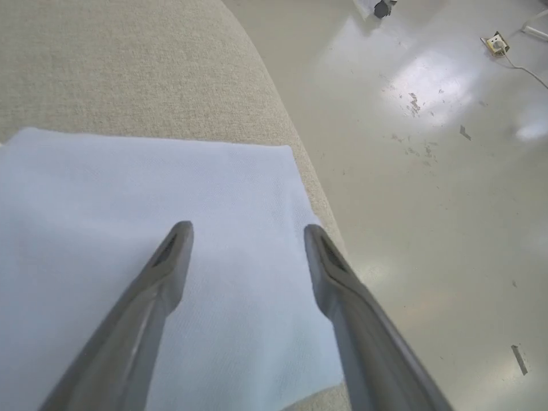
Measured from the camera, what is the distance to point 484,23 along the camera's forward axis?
60.11 inches

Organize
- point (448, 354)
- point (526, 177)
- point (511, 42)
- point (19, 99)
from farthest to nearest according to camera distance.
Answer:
point (511, 42) > point (526, 177) > point (448, 354) > point (19, 99)

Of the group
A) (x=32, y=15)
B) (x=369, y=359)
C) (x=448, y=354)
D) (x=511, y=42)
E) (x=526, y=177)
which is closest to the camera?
(x=369, y=359)

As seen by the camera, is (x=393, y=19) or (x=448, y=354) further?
(x=393, y=19)

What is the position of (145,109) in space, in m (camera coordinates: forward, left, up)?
(0.180, 0.086, 0.064)

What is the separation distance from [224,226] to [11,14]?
0.207 m

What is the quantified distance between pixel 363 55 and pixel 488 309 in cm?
84.9

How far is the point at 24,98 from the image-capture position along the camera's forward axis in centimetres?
14.5

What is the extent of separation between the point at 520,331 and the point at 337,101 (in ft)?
2.425

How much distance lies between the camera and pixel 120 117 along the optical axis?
169 millimetres

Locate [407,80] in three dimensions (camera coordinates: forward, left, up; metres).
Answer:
(1.042, -0.466, 0.439)

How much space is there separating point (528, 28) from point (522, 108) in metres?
0.856

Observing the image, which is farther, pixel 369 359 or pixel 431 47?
pixel 431 47

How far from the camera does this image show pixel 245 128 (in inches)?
8.58

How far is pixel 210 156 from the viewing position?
0.178m

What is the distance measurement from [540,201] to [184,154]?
4.110ft

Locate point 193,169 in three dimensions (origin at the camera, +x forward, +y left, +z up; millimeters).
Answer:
(168, 49, 22)

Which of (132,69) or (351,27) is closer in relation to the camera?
(132,69)

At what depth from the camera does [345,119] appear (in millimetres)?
834

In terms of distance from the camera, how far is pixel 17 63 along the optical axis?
0.151 meters

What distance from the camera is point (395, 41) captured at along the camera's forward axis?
1.138 meters

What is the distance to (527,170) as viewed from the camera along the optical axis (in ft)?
3.472

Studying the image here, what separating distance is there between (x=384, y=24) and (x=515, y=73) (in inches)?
27.95
